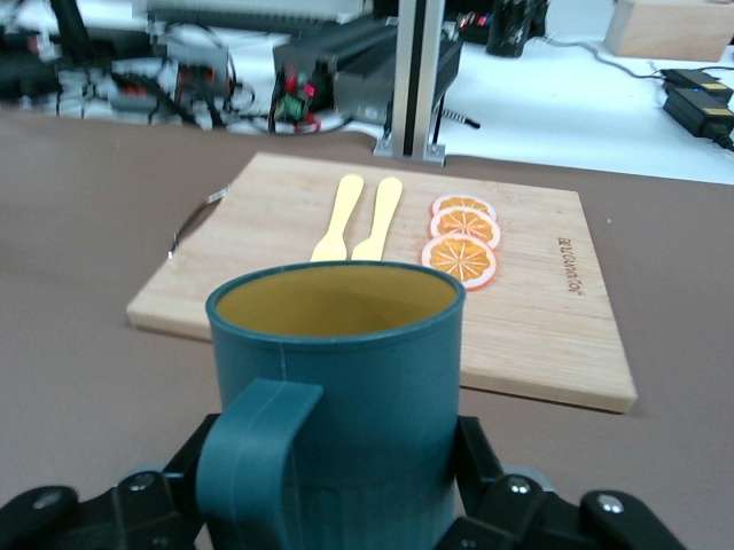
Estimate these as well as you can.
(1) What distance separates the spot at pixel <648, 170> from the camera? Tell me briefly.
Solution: The spot at pixel <648, 170> is at a depth of 20.2 in.
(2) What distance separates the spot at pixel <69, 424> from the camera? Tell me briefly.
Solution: The spot at pixel <69, 424> is at a depth of 9.9 in.
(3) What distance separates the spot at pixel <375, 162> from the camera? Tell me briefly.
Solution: The spot at pixel <375, 162> is at a depth of 19.3 in.
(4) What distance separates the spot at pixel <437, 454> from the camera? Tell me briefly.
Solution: The spot at pixel <437, 454> is at a depth of 5.0 in.
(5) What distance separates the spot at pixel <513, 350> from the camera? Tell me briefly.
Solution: The spot at pixel <513, 350> is at a depth of 11.1 in.
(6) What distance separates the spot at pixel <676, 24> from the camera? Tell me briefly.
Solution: The spot at pixel <676, 24> is at a depth of 33.6 in.
